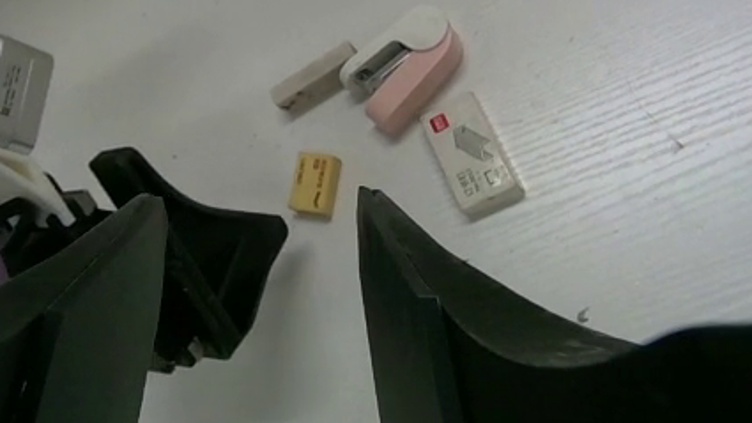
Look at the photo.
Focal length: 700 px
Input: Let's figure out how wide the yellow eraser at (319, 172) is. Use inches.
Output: Approximately 1.0 in.
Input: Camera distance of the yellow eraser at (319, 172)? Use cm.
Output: That's 38.2 cm.
